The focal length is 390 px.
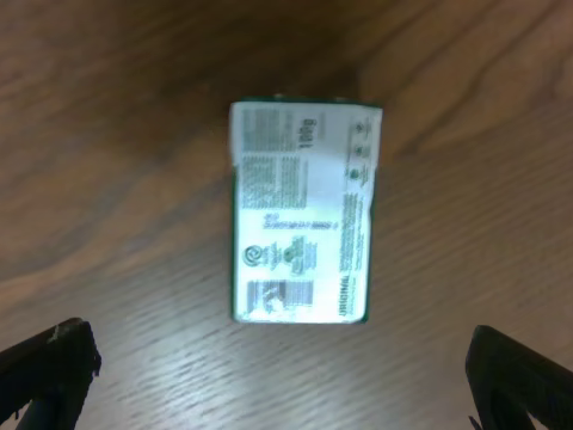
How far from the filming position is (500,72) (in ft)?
0.579

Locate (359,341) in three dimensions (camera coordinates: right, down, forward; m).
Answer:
(0.036, 0.061, 0.189)

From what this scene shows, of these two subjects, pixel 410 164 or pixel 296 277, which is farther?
pixel 410 164

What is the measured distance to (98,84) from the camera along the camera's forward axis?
0.159 meters

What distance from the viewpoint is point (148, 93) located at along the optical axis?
0.162 m

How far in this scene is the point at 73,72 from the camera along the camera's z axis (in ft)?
0.517

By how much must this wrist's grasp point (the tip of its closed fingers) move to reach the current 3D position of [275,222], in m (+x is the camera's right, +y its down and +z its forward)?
(-0.002, -0.031, 0.053)

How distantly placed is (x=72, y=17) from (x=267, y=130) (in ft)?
0.315

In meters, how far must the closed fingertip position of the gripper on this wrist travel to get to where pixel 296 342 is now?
0.095

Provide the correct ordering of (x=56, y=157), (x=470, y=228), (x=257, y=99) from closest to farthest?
(x=257, y=99) < (x=56, y=157) < (x=470, y=228)

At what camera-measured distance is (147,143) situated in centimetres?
16.5

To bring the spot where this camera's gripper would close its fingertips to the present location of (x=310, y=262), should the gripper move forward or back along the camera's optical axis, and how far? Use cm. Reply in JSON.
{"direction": "forward", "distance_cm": 5.7}

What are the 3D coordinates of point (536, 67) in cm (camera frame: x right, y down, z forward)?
(11.4, -6.7, 17.8)

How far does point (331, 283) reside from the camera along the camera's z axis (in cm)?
15.4

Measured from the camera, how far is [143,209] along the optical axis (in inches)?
6.65

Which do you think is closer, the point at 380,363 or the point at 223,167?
the point at 223,167

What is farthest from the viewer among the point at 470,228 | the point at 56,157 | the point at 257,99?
the point at 470,228

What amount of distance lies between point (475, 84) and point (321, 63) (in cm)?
7.1

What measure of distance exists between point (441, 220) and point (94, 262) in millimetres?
160

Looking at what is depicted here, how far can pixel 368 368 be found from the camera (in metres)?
0.192

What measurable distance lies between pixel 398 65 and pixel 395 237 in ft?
0.253

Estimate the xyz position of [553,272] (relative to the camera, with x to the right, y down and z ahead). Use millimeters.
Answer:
(132, 29, 194)

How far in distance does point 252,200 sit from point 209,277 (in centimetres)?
5.1

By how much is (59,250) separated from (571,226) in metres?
0.241

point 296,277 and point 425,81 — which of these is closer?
point 296,277

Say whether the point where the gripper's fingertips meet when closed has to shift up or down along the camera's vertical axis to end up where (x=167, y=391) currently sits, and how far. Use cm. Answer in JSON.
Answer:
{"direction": "down", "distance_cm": 4.9}

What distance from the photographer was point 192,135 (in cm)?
16.6
